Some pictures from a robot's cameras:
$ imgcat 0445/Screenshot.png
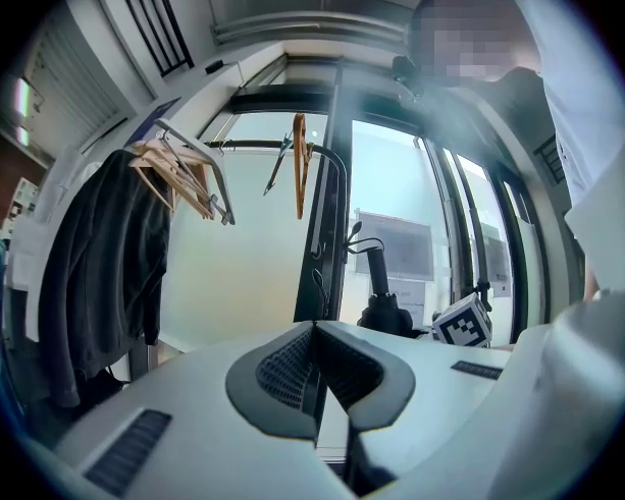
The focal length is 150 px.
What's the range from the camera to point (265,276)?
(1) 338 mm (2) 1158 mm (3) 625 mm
3
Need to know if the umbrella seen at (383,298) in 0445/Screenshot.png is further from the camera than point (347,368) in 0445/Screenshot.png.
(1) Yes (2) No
1
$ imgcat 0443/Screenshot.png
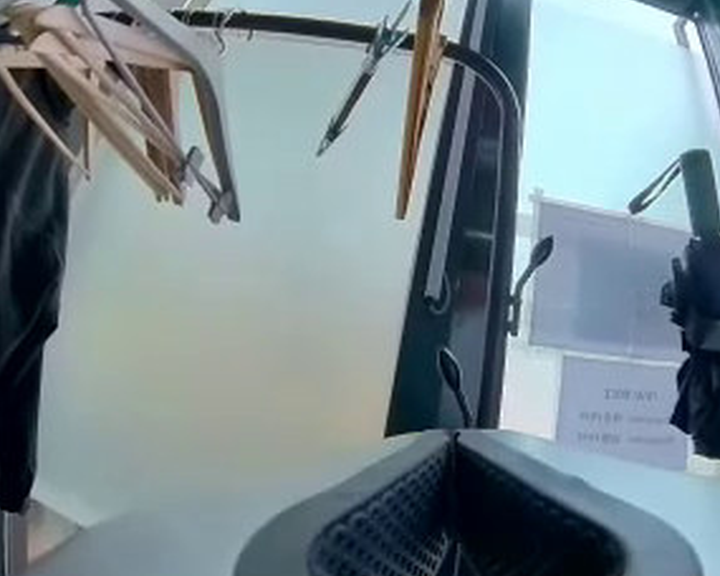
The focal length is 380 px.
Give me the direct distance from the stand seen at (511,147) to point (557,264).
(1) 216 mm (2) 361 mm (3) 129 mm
2
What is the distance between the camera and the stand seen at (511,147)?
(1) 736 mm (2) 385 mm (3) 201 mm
2
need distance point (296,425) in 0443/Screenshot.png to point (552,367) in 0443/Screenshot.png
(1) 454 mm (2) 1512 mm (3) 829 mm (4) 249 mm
1
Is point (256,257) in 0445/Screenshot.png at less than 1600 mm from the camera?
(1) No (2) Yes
2
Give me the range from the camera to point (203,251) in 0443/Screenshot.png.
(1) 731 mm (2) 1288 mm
1
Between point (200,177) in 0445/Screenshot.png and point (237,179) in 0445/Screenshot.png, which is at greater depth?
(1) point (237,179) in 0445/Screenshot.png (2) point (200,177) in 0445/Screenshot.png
1
